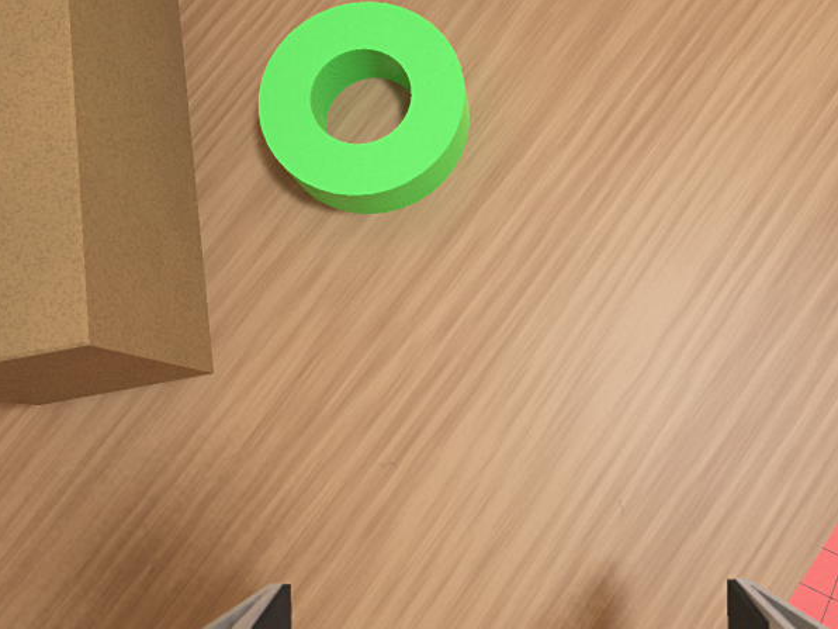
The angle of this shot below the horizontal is 77°.
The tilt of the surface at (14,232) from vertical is 90°.
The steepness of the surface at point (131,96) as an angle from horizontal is 90°.
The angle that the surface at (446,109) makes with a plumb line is 90°.
